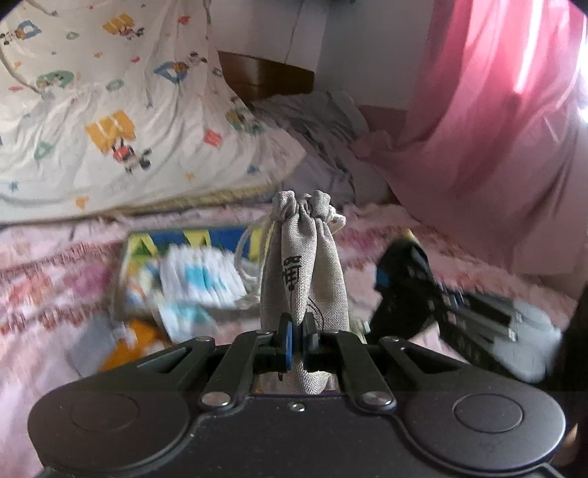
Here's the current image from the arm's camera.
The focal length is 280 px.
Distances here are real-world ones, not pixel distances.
How far apart, point to point, are point 342,189 and point 253,41? Answer: About 1.000 m.
Which object lies further away from the lens, point 330,114 or point 277,161? Answer: The farther one is point 330,114.
Locate a grey pouch and estimate the distance from the camera (m). Don't guess: give "n/a" if it isn't shown. Answer: 303,279, 0.137 m
